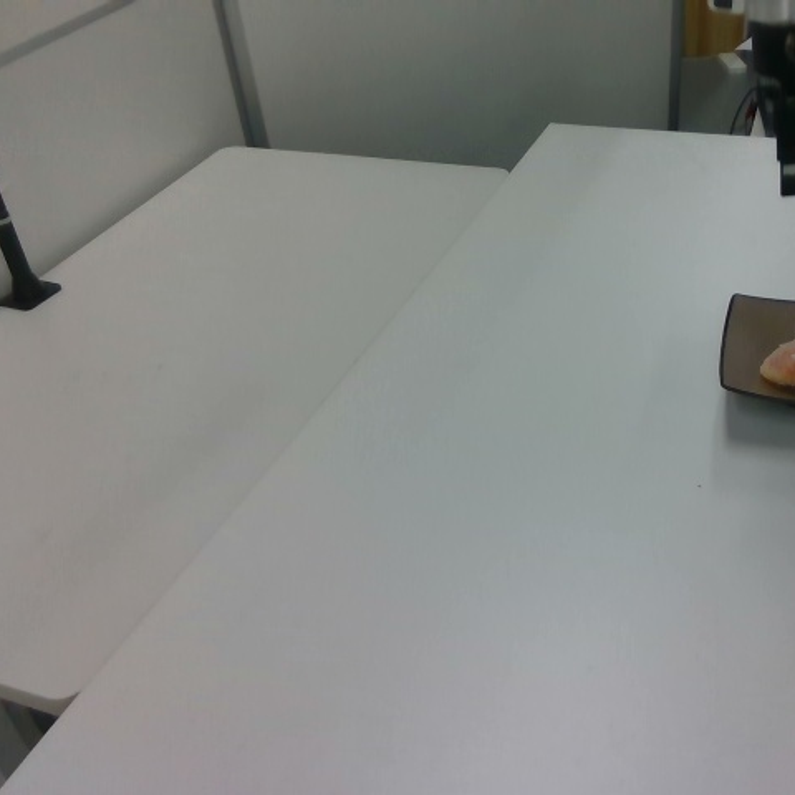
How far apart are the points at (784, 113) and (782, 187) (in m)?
0.085
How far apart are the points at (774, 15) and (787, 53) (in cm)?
3.9
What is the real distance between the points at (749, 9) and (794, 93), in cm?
9.0
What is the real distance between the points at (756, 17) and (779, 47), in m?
0.035
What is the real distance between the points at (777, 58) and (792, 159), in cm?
9.6
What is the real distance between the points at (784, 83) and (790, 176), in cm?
8.9
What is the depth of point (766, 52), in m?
0.967
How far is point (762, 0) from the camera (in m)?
0.936
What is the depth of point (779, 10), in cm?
93.2
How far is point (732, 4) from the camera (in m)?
0.984
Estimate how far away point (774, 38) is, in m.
0.954
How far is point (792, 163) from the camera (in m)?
0.978
